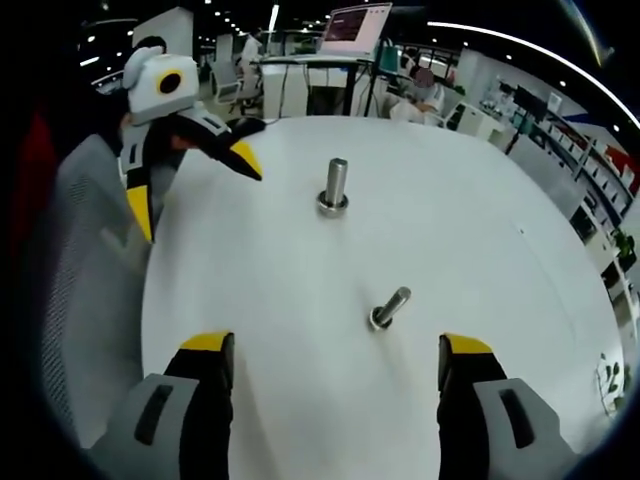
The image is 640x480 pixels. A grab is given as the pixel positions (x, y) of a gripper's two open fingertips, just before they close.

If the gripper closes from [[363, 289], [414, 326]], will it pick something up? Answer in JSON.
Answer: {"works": true}

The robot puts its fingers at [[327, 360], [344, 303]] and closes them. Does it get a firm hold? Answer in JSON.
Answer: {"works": false, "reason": "misses"}

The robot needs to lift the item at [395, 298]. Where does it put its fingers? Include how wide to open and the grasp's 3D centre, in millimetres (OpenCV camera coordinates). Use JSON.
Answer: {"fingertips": [[368, 287], [409, 332]], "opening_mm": 48, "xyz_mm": [45, 48, 148]}

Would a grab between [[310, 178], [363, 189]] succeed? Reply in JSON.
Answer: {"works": true}

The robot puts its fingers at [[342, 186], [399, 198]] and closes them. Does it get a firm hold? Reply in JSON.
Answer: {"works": false, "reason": "finger_hits_object"}

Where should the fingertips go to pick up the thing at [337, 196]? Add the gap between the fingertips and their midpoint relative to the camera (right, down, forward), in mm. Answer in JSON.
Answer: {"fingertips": [[313, 193], [356, 180]], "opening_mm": 58, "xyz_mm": [9, -63, 225]}

